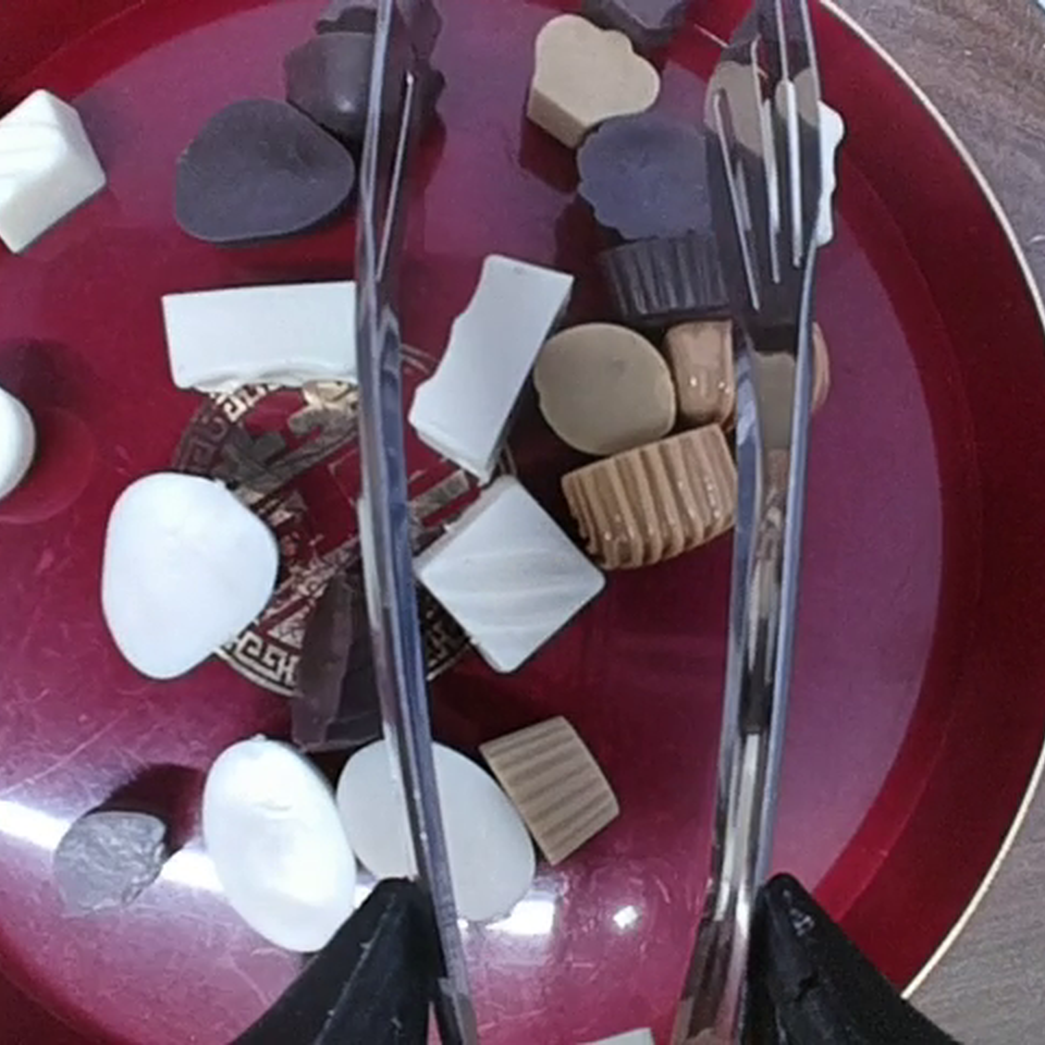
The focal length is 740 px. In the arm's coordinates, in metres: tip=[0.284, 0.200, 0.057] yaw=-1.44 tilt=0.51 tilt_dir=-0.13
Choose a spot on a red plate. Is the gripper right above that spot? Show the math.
Red plate: pixel (9, 723)
Spot straight below the gripper: (564, 845)
Error right in the image ≈ -0.115 m
Error up in the image ≈ 0.016 m
Image right, in the arm's axes = (cos(yaw), sin(yaw)) = (cos(-1.44), sin(-1.44)) = (0.130, -0.991)
Image up, in the arm's axes = (-sin(yaw), cos(yaw)) = (0.991, 0.130)
Move = error right · image right + error up · image up = -0.115 · (0.130, -0.991) + 0.016 · (0.991, 0.130) = (0.001, 0.116) m
Target = tip + move = (0.284, 0.200) + (0.001, 0.116) = (0.285, 0.316) m
Length of the move = √(0.001² + 0.116²) = 0.116 m
Lined up (within 0.02 m)? 0.116 ≥ 0.02, so no
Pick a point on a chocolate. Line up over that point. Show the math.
Chocolate: pixel (262, 175)
Spot straight below the gripper: (564, 845)
Error right in the image ≈ -0.053 m
Error up in the image ≈ 0.119 m
Image right, in the arm's axes = (cos(yaw), sin(yaw)) = (cos(-1.44), sin(-1.44)) = (0.130, -0.991)
Image up, in the arm's axes = (-sin(yaw), cos(yaw)) = (0.991, 0.130)
Move = error right · image right + error up · image up = -0.053 · (0.130, -0.991) + 0.119 · (0.991, 0.130) = (0.111, 0.068) m
Target = tip + move = (0.284, 0.200) + (0.111, 0.068) = (0.395, 0.268) m
Length of the move = √(0.111² + 0.068²) = 0.130 m
Lined up before moving (within 0.02 m)? 0.130 ≥ 0.02, so no
